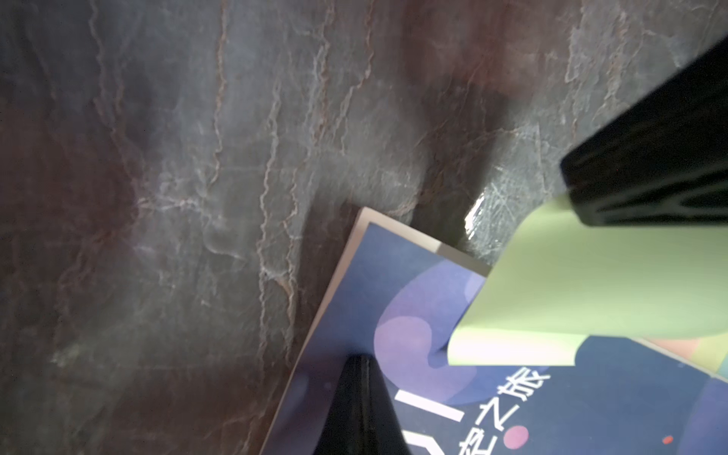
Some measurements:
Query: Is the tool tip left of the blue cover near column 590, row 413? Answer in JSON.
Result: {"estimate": true}
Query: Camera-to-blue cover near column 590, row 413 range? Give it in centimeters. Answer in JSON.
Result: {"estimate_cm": 11.1}
